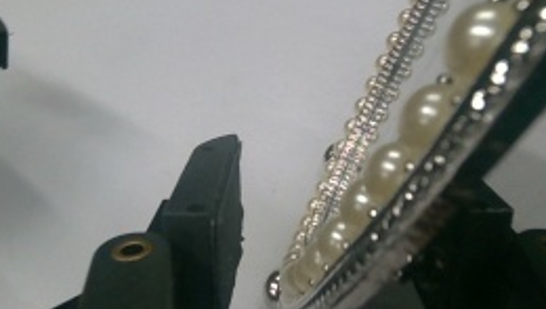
### How far into the scene is the spot at (x=129, y=36), counting from the camera, in cm? Digits only.
26.6

### Checking: how far is the spot at (x=85, y=112) from my camera right now, in cm? Digits only.
22.2

### The spot at (x=269, y=38) vs the spot at (x=345, y=93), which is nearer the lens?
spot at (x=345, y=93)

### In this picture, how far from the camera is the spot at (x=223, y=45), in cm? Digits only.
24.5

### How far into the scene is the spot at (x=198, y=62), counting from the camera, in cm? Digits only.
23.8

### What distance separates the spot at (x=223, y=45) from the spot at (x=129, y=36), in cm? Digits only.
6.2

